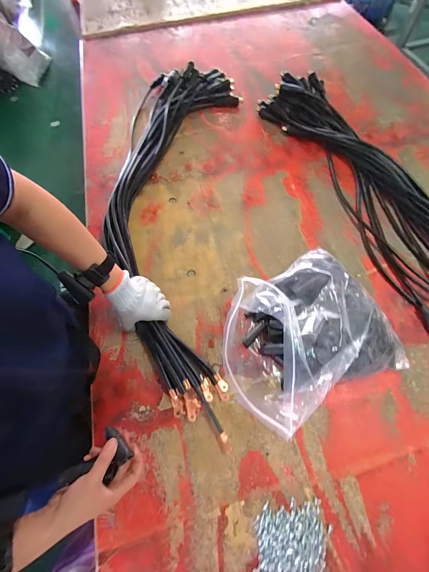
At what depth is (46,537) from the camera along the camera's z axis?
1.098ft

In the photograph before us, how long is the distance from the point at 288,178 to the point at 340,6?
1.159 metres

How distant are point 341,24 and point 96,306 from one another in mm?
1550

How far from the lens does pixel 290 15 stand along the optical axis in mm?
1190

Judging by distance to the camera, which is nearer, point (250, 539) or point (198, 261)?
point (250, 539)

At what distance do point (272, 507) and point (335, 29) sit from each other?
171.2 cm

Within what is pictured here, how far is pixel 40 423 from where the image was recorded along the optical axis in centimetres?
40.4

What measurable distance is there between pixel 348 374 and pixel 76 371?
1.592 ft

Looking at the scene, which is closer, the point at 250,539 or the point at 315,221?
the point at 250,539

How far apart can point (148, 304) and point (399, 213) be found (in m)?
0.682

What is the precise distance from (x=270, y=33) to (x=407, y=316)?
4.231 ft

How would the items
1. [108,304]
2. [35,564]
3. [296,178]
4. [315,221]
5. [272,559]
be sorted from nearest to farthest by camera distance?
[272,559]
[108,304]
[315,221]
[296,178]
[35,564]

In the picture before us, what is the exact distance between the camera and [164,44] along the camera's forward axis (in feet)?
3.643

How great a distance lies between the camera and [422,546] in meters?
0.411

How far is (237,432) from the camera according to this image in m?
0.488

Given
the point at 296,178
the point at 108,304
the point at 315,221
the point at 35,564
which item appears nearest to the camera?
the point at 108,304

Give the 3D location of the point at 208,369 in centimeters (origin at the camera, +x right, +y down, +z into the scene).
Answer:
(-1.2, 16.6, 52.1)

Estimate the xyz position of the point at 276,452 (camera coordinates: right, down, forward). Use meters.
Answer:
(0.111, 0.297, 0.469)

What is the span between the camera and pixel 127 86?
1.008 meters

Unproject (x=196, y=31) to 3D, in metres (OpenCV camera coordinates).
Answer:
(-0.079, -1.130, 1.161)

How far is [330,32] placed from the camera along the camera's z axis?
3.764 ft

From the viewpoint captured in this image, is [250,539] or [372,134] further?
[372,134]

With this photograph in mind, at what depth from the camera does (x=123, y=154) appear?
32.90 inches
